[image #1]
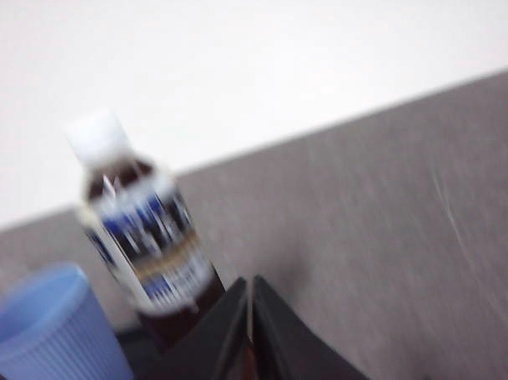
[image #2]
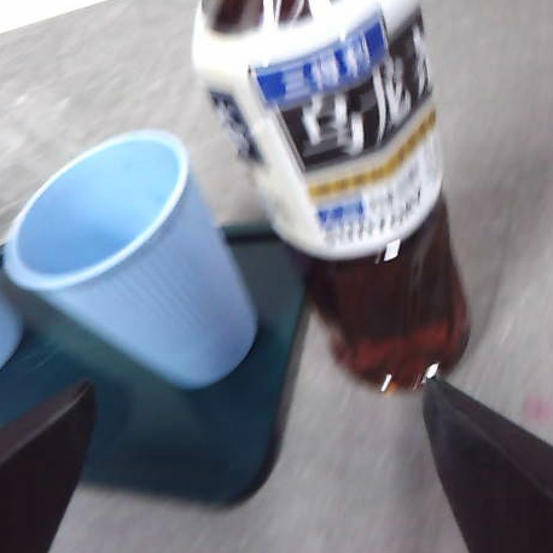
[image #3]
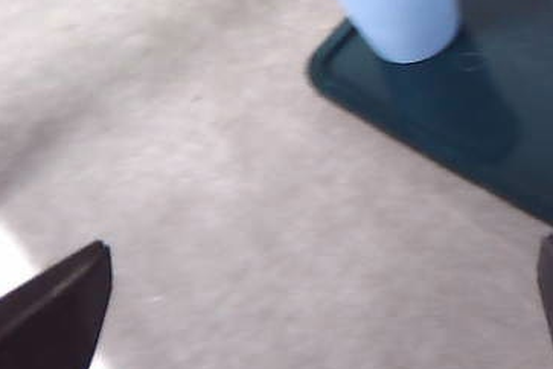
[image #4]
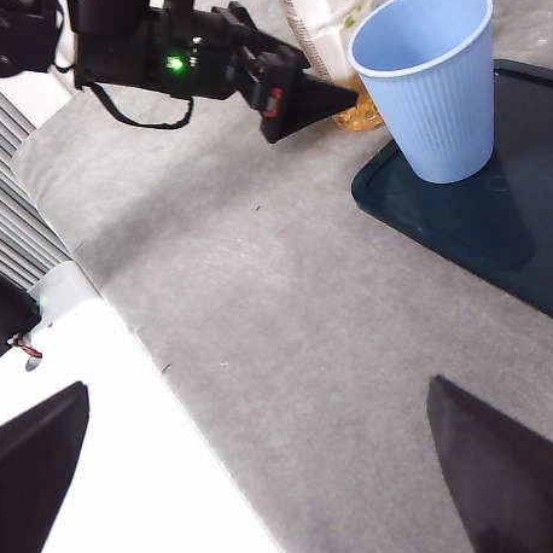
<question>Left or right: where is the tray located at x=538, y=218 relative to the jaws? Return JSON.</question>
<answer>{"answer": "right"}</answer>
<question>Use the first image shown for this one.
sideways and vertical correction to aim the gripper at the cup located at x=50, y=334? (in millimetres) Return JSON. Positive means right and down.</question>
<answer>{"right_mm": -128, "down_mm": 97}</answer>
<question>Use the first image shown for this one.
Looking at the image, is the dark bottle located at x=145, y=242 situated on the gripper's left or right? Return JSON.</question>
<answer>{"answer": "left"}</answer>
